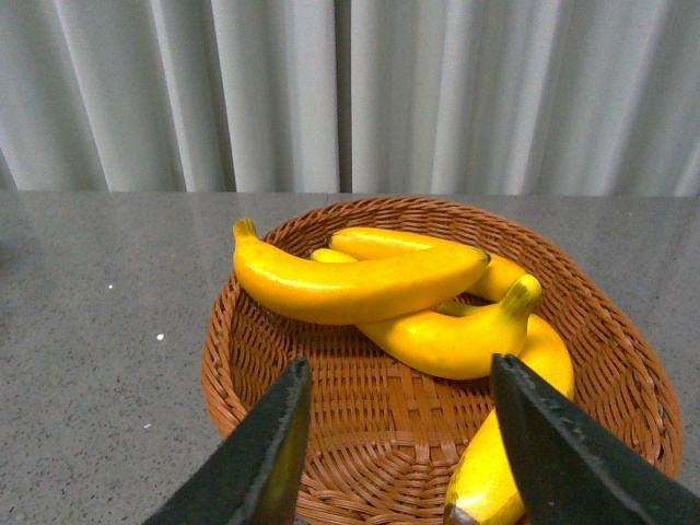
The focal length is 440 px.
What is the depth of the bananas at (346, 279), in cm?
31.5
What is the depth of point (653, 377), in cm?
22.6
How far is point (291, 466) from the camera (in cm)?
8.1
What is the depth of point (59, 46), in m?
0.571
